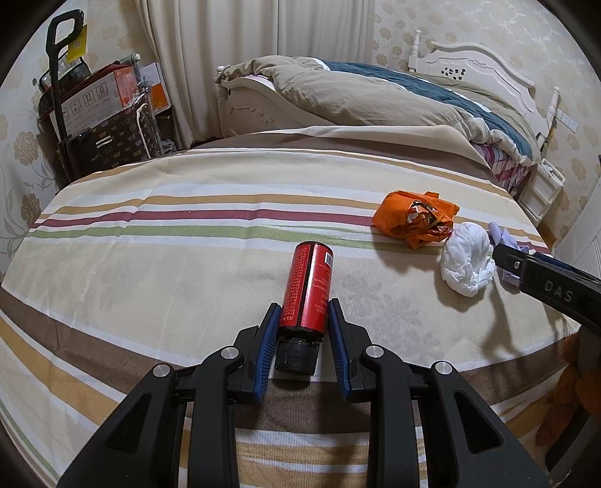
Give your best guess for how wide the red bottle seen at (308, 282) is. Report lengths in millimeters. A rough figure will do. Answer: 22
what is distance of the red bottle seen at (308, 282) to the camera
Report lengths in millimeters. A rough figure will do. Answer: 114
